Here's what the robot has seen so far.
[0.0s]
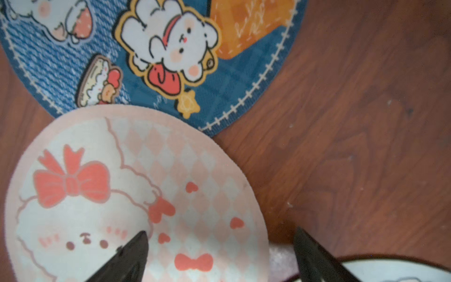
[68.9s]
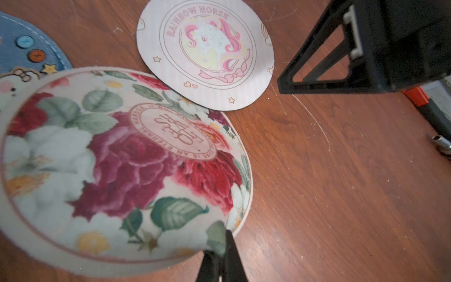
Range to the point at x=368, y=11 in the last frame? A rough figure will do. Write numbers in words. Three inches
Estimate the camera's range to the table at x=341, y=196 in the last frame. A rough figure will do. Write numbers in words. Eight inches
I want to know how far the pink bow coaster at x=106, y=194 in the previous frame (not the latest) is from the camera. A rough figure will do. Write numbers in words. Four inches
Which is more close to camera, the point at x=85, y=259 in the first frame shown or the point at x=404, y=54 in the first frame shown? The point at x=404, y=54 in the first frame shown
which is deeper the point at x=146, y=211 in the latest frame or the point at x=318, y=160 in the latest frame The point at x=318, y=160 in the latest frame
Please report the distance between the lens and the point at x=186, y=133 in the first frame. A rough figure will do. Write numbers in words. Four inches
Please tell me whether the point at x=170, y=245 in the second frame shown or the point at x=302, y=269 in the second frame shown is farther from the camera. The point at x=302, y=269 in the second frame shown
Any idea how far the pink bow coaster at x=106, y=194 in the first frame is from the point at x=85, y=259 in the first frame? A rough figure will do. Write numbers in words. Two inches
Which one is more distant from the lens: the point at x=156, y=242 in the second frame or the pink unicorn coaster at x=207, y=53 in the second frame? The pink unicorn coaster at x=207, y=53 in the second frame
